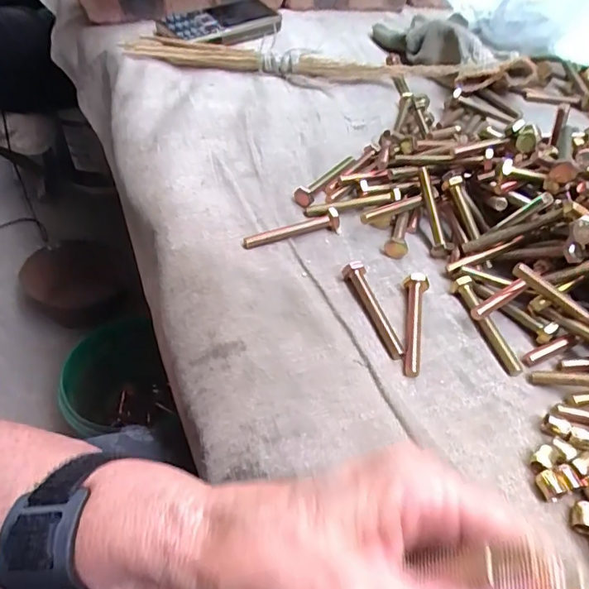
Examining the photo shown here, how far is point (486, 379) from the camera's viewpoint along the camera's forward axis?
0.264 m

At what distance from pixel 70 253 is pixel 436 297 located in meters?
0.810

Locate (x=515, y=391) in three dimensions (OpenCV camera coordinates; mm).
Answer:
(117, 51, 261)

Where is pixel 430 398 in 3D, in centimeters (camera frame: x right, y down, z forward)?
(7.1, 5.4, 25.7)

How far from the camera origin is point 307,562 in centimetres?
13.0

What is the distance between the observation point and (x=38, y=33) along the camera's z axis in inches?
30.44

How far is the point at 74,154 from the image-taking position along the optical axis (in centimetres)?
112.7

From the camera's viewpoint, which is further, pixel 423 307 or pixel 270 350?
pixel 423 307

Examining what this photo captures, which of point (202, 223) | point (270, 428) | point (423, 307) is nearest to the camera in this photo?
point (270, 428)

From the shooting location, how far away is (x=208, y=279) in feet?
0.973

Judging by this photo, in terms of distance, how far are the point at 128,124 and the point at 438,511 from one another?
0.382 metres

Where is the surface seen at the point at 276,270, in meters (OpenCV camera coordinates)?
(-0.011, -0.015, 0.305)

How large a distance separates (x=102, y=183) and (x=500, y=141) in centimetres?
103.1

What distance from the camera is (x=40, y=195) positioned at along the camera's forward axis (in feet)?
3.641

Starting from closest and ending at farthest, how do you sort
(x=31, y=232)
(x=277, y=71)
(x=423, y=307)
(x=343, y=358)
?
(x=343, y=358), (x=423, y=307), (x=277, y=71), (x=31, y=232)

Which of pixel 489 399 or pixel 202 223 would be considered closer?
pixel 489 399

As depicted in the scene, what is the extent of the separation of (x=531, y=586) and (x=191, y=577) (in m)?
0.094

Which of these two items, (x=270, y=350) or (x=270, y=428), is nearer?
(x=270, y=428)

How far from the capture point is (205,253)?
0.309 m

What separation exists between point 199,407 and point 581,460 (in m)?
0.184

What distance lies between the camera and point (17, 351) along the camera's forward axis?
0.883m

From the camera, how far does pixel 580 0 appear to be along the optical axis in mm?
467

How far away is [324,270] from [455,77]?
0.859ft
